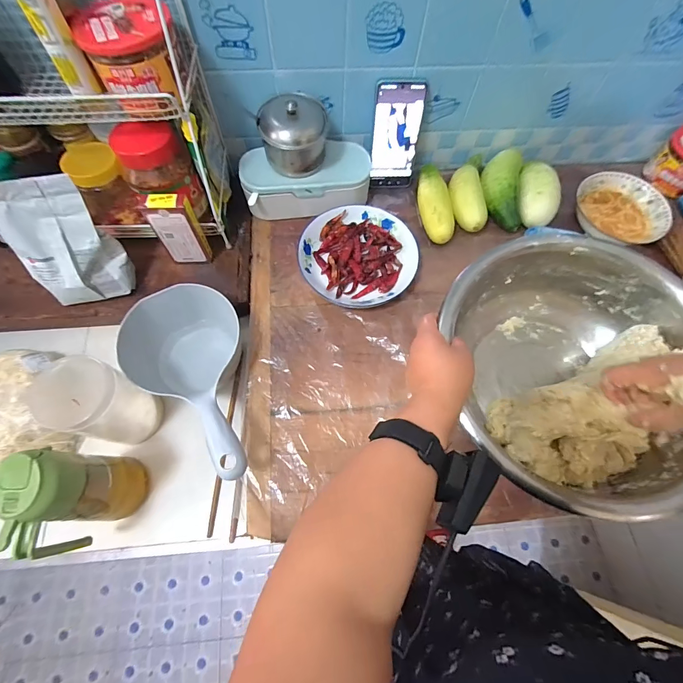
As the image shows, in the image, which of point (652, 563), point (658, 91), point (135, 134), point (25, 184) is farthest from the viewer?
point (652, 563)

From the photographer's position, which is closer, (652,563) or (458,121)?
(458,121)

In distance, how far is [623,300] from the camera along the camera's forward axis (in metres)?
0.47

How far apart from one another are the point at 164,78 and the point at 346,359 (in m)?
0.39

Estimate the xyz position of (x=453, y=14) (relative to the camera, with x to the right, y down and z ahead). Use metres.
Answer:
(0.136, -0.396, 0.428)

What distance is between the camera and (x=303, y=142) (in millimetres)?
497

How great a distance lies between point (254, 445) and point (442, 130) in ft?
1.81

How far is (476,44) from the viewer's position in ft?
1.50

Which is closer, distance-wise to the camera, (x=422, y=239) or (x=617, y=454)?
(x=617, y=454)

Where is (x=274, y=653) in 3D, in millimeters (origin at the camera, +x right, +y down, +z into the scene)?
(-33, 152, 172)

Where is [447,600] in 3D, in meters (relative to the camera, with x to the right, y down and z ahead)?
(0.120, 0.293, 0.400)

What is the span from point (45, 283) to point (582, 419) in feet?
2.16

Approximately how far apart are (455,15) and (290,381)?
503 mm

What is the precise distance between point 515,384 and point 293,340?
1.056ft

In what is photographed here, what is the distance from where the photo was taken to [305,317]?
528mm

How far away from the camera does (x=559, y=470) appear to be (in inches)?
15.28

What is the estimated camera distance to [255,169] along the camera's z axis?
52.8 cm

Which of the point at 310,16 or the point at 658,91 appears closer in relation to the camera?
the point at 310,16

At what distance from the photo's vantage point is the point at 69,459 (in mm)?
343

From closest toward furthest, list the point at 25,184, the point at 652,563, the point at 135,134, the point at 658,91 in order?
the point at 25,184 → the point at 135,134 → the point at 658,91 → the point at 652,563

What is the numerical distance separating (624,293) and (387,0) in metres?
0.47

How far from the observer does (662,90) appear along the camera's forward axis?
0.51 m

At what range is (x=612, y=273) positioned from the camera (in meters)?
0.45
